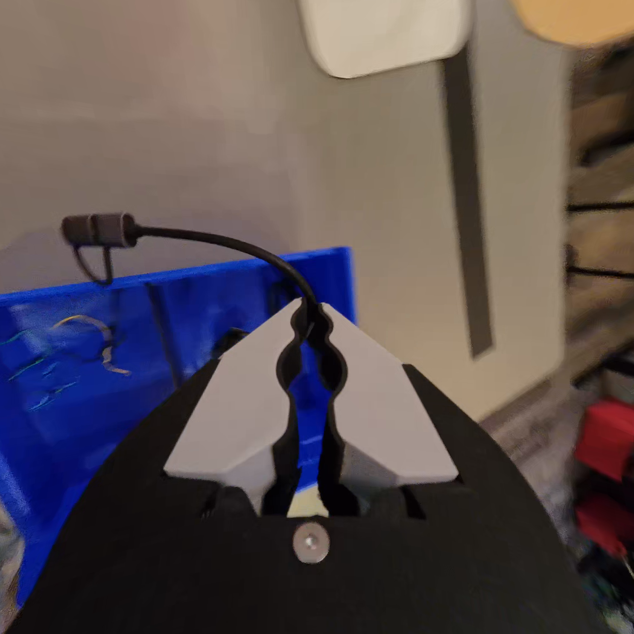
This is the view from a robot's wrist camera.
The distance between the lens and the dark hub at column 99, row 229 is 13 cm.
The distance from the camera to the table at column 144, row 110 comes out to 25 cm.
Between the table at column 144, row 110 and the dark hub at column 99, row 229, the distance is 18 cm.
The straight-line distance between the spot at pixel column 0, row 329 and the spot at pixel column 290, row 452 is 30 cm.
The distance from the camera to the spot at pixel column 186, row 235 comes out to 16 cm.
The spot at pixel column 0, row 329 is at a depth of 24 cm.
